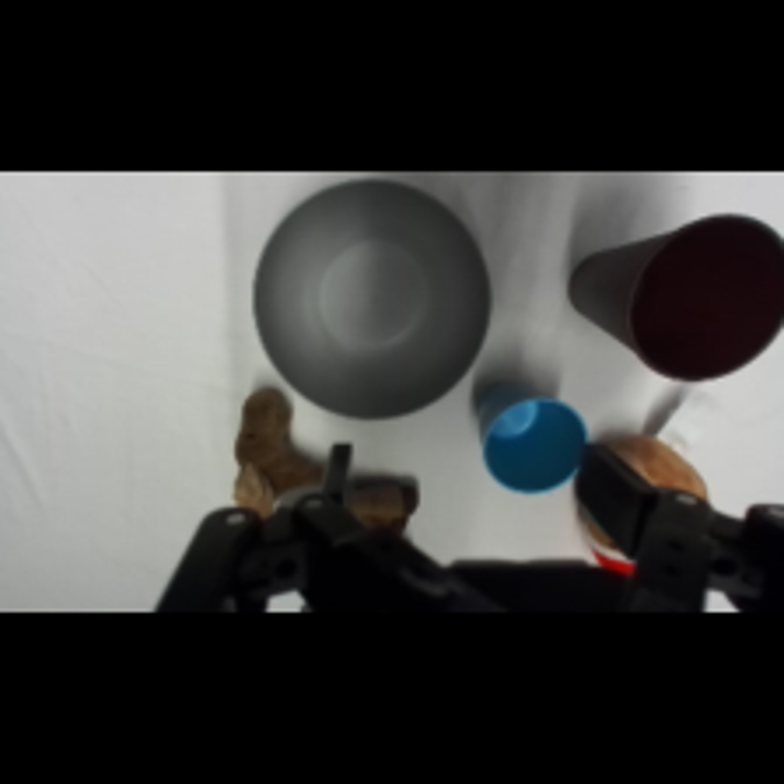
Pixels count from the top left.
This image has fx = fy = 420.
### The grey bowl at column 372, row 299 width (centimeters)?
Just about 17.4 centimeters.

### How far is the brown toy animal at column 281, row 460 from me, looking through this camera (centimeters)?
About 37.6 centimeters from the camera.

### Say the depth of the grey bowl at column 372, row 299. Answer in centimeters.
I'd say 36.4 centimeters.

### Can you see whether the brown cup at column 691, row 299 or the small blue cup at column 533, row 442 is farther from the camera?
The small blue cup, I'd say.

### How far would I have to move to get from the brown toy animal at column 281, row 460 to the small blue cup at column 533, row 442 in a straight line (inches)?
Approximately 8.9 inches.

